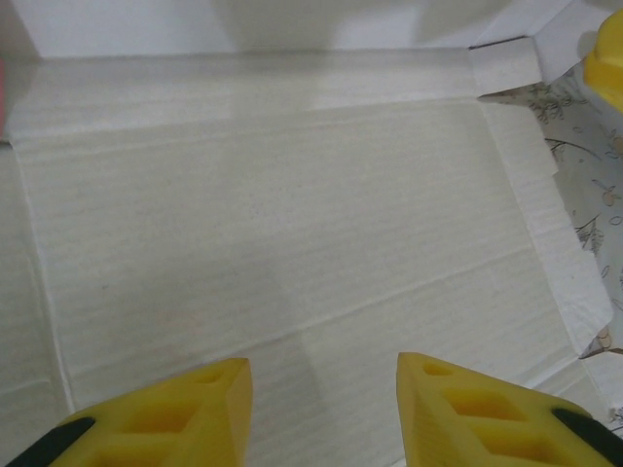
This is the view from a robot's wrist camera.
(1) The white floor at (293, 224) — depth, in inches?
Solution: 5.4
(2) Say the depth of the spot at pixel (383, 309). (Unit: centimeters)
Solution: 14.0
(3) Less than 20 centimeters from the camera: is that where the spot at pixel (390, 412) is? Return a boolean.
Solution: True
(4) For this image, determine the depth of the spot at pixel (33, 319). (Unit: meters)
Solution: 0.102
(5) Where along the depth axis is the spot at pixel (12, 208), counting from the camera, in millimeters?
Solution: 107
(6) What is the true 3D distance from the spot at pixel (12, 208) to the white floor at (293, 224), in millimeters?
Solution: 84
